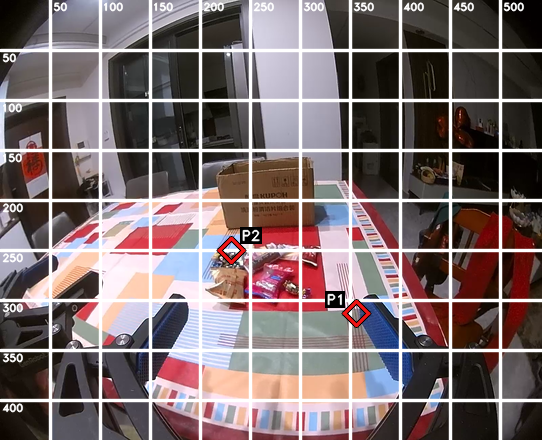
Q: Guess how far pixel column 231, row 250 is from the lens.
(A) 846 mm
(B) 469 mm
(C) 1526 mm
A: B
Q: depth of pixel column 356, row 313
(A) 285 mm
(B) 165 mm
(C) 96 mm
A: A
